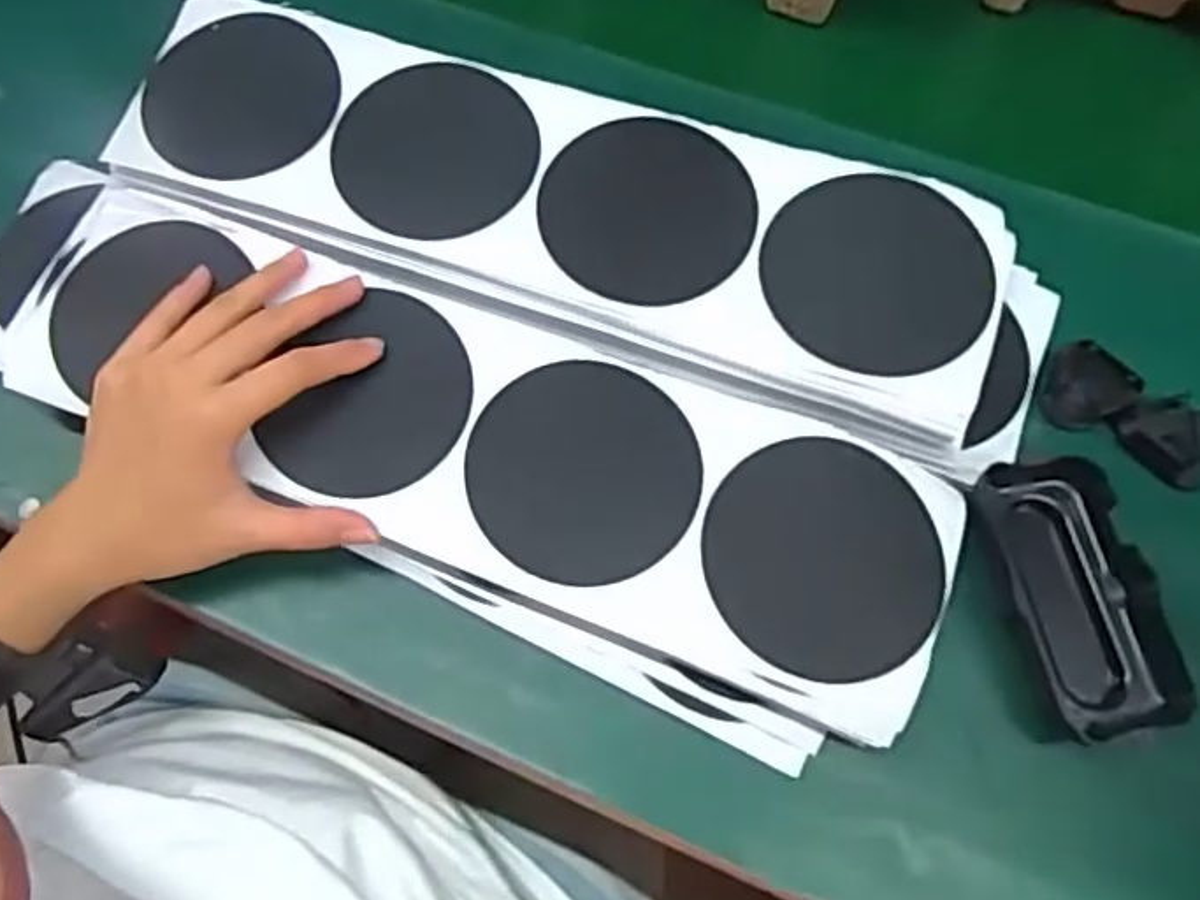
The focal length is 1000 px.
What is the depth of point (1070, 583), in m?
0.385
